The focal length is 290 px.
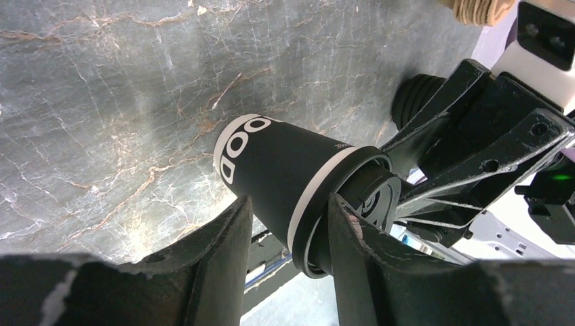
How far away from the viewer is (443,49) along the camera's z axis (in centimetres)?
47.8

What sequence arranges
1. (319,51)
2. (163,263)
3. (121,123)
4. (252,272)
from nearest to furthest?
(163,263) < (121,123) < (319,51) < (252,272)

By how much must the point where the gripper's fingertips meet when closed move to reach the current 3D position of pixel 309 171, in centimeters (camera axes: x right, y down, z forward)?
(1.1, -1.4, 1.2)

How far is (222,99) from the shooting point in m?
0.208

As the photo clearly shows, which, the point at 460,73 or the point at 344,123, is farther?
the point at 344,123

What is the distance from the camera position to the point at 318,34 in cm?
24.9

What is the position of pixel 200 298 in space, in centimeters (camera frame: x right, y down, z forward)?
(-1.9, 2.8, 6.1)

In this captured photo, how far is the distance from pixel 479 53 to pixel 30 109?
0.752 m

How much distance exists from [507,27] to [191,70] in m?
0.684

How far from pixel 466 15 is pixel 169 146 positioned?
34.7 cm

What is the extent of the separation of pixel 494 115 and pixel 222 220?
20.6 centimetres

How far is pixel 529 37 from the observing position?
19.5 cm

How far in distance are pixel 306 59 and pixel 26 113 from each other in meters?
0.191

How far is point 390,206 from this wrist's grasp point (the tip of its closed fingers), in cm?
7.2

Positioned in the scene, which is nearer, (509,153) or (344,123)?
(509,153)

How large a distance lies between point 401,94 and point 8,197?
0.409 m

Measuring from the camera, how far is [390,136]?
468 mm

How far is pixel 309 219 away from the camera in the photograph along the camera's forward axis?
0.150 metres

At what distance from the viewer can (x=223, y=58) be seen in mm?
195

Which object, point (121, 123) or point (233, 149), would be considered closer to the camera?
point (121, 123)

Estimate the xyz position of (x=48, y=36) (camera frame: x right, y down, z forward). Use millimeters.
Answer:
(-107, -56, 128)

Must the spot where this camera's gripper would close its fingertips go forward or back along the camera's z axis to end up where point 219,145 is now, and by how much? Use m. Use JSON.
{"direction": "forward", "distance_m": 0.068}

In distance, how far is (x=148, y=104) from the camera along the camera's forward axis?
172 millimetres

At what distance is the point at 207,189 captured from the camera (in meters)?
0.235

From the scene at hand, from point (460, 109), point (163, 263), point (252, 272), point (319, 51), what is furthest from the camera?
point (252, 272)

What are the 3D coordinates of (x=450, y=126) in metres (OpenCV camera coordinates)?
(0.126, -0.029, 0.232)

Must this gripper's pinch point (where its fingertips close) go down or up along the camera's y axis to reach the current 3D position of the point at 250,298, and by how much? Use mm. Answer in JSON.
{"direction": "down", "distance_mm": 144}
